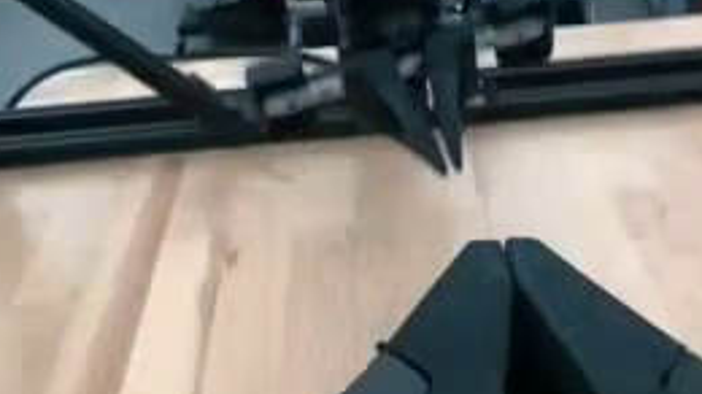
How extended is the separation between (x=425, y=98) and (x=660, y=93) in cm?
32.5

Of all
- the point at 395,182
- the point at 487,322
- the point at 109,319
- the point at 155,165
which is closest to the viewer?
the point at 487,322

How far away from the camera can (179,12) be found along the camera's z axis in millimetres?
3061

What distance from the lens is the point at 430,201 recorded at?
0.663 m

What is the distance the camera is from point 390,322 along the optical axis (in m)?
0.559

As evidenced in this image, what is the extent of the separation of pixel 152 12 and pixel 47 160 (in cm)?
244.3

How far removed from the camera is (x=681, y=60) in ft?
2.538

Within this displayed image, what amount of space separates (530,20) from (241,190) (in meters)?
0.291

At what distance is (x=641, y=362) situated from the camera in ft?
0.234

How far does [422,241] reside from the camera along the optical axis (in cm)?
62.4

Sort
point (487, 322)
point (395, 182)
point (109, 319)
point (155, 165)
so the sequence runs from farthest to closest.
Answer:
point (155, 165) → point (395, 182) → point (109, 319) → point (487, 322)

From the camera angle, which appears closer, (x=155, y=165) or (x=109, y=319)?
(x=109, y=319)

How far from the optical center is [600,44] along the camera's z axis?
83.0cm

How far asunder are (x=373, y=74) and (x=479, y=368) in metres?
0.423

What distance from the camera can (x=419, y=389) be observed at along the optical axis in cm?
6.8

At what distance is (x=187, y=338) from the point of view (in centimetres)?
56.8

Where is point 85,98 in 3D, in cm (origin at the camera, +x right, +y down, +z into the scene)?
(-24.5, -9.3, 82.8)

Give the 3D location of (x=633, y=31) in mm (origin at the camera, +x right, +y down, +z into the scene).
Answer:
(286, -168, 856)

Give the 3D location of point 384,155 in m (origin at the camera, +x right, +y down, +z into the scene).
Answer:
(0.029, -0.036, 0.726)

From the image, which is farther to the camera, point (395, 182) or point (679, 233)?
point (395, 182)

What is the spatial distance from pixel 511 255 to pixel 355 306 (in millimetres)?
479

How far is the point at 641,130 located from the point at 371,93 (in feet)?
1.067
